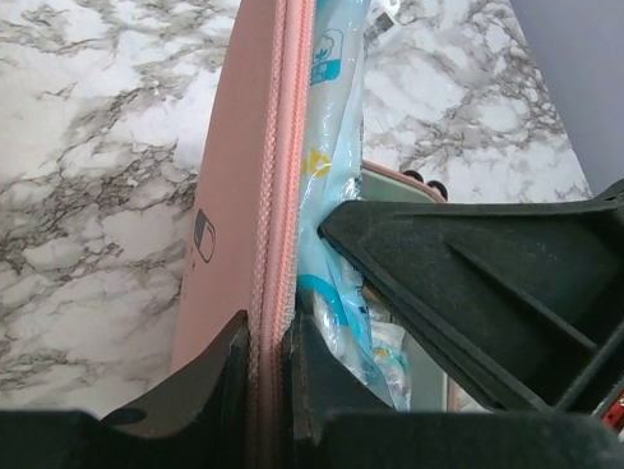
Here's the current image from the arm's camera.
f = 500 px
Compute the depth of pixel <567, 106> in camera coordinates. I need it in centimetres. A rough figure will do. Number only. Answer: 79
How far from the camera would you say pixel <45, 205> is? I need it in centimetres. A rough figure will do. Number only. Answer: 37
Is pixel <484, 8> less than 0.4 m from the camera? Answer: no
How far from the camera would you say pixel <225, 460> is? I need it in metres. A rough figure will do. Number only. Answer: 0.08
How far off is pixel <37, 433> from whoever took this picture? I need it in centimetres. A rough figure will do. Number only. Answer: 3
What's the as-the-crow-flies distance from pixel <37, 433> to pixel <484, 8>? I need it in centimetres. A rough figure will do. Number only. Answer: 81
